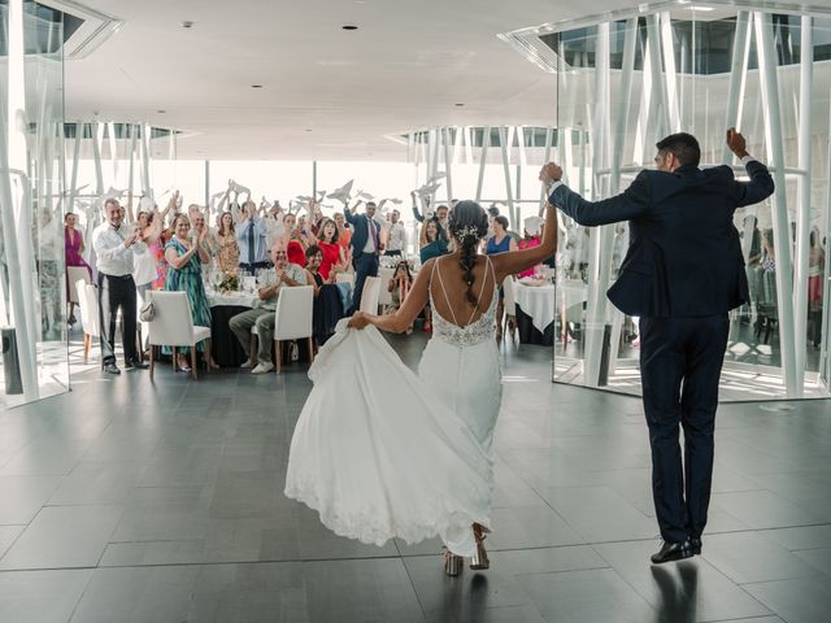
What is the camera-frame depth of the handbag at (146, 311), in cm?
906.2
